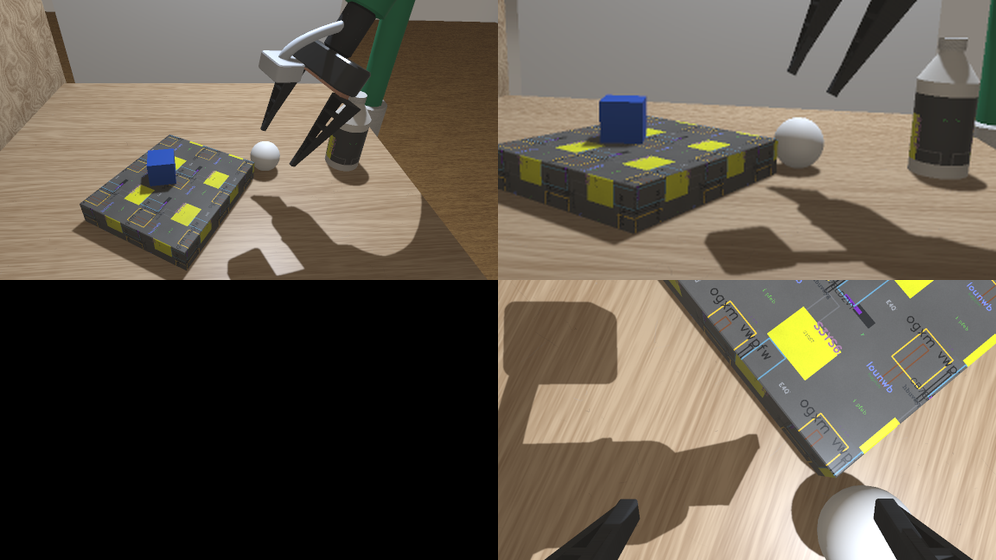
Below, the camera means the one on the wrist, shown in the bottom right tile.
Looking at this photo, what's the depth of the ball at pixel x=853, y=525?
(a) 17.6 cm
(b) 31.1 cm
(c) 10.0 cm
a
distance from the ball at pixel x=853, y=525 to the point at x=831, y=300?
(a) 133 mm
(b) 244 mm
a
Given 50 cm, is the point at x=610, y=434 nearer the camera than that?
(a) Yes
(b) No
a
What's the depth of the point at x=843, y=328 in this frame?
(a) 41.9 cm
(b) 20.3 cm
b
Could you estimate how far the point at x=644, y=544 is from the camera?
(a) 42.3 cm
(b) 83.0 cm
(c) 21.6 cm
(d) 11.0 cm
c
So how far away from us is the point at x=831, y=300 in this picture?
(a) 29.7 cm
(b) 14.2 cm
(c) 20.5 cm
c
